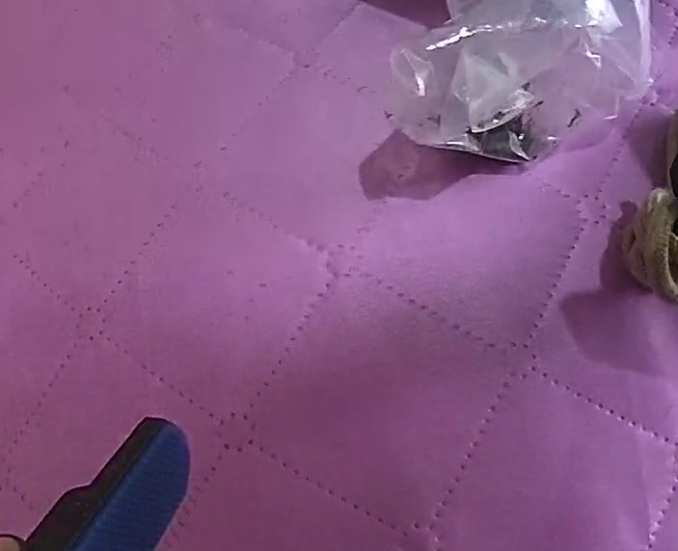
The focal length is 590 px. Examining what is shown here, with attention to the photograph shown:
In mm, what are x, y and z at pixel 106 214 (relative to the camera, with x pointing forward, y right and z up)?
(192, -80, 20)

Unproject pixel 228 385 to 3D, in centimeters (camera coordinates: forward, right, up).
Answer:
(16.9, -3.3, -3.2)

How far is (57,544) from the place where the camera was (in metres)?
0.075

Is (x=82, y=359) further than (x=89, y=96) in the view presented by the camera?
No

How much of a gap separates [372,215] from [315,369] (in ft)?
0.169

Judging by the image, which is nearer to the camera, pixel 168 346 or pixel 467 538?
pixel 467 538

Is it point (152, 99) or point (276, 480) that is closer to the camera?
point (276, 480)

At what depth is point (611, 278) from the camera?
6.77 inches

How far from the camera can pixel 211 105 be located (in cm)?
20.6

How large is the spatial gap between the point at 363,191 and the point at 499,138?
0.046 metres

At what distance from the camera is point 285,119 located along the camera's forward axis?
20.1 cm

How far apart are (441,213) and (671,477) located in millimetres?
109

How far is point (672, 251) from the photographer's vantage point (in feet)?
0.496

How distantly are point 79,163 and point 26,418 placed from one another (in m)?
0.091

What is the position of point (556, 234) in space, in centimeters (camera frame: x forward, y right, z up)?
(17.9, 6.9, 1.3)

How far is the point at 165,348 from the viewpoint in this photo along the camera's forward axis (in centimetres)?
17.4

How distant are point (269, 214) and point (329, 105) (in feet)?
0.151

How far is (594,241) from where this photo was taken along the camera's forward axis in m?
0.177

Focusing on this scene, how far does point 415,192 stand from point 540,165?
44mm

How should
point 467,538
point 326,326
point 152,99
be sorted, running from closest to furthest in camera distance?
1. point 467,538
2. point 326,326
3. point 152,99

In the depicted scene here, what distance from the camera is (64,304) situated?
18.2 cm

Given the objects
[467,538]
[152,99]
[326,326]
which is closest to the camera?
[467,538]

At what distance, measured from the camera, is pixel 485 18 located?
0.153m
